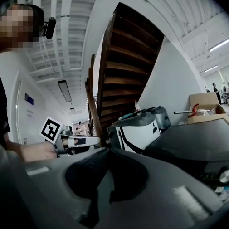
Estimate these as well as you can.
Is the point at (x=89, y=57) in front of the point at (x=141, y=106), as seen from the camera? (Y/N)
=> Y
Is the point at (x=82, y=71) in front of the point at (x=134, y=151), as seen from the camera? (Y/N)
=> N
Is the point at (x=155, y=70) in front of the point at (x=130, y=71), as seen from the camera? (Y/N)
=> N
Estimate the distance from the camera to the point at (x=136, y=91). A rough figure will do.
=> 1.9 m
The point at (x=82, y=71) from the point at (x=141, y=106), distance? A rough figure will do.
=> 1.9 m
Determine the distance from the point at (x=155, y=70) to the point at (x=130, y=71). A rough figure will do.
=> 0.8 m
